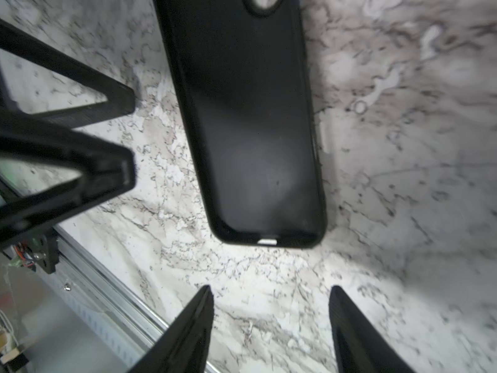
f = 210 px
1. If the end effector should aim straight at the black phone case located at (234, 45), what in-plane move is needed? Reply in plain English.
17mm left and 96mm up should do it.
2. fingertips to the black phone case, forward component along the tool axis only? Reply in plain English.
60mm in the pointing direction.
